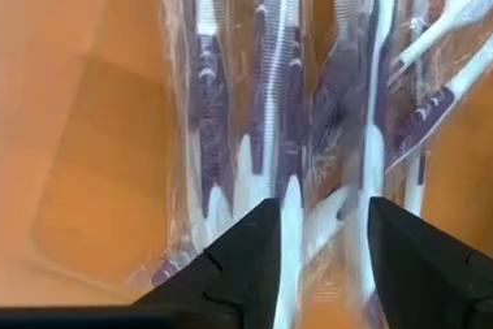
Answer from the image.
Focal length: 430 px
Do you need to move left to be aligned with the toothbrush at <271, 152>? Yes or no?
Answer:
Yes.
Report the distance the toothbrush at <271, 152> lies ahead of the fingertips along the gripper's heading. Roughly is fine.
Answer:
2 centimeters.
